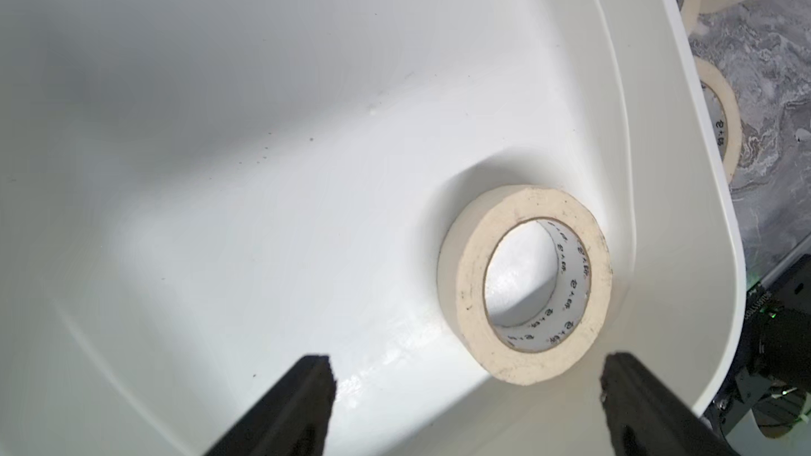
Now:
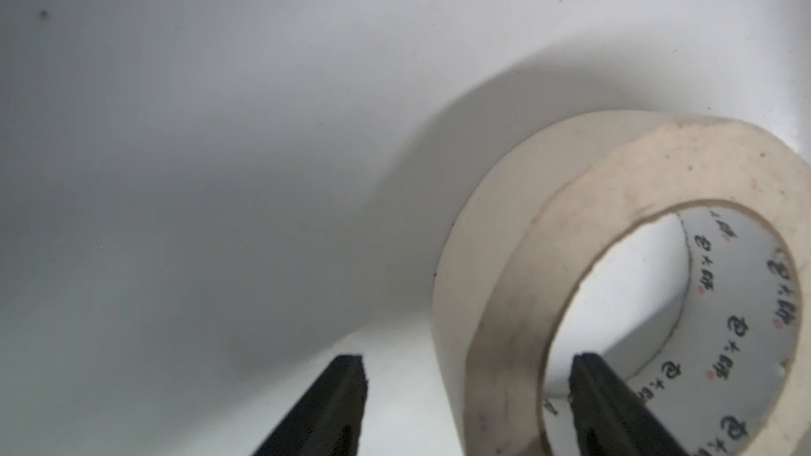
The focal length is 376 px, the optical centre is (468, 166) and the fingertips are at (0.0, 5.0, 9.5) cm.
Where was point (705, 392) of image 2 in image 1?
[560, 316]
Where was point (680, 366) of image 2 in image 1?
[553, 309]
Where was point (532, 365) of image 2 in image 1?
[481, 274]
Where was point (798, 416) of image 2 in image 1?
[596, 319]
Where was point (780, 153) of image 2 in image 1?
[572, 201]
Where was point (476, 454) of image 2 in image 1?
[459, 310]
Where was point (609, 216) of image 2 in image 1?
[508, 219]
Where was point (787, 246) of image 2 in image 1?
[580, 239]
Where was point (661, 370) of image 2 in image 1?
[545, 313]
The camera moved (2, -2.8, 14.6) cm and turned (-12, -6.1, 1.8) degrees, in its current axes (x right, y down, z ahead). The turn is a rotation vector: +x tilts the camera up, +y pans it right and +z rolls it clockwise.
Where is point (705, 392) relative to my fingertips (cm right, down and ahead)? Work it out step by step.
In image 1: (560, 316)
Lens distortion: small
With the camera's turn undone = (560, 316) rotated by (12, 6.1, -1.8) degrees = (600, 230)
Parallax in y = 230 - 392 = -162 px
Pixels from centre = 230 - 166 = 64 px
Depth = (focal length * move down - pixels from centre * move ahead) / parallax = (376 * (-2.8) - 64 * 14.6) / (-162) = (-1052.8 - 934.4) / (-162) = -1987.2 / (-162) = 12.3 cm
Right of the camera ≈ 7.8 cm
Down from the camera ≈ 7.0 cm
Offset = (right, down, depth) - fingertips = (7.8, 7.0, 12.3) - (0.0, 5.0, 9.5) = (7.8, 2.0, 2.8) cm
Would closing now pinch that exact spot? no
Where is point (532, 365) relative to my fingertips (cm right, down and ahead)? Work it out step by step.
In image 1: (481, 274)
Lens distortion: small
With the camera's turn undone = (481, 274) rotated by (12, 6.1, -1.8) degrees = (522, 192)
Parallax in y = 192 - 365 = -173 px
Pixels from centre = 192 - 166 = 26 px
Depth = (focal length * move down - pixels from centre * move ahead) / parallax = (376 * (-2.8) - 26 * 14.6) / (-173) = (-1052.8 - 379.6) / (-173) = -1432.4 / (-173) = 8.3 cm
Right of the camera ≈ 1.4 cm
Down from the camera ≈ 4.1 cm
Offset = (right, down, depth) - fingertips = (1.4, 4.1, 8.3) - (0.0, 5.0, 9.5) = (1.4, -0.9, -1.2) cm
Would closing now pinch that exact spot? maybe
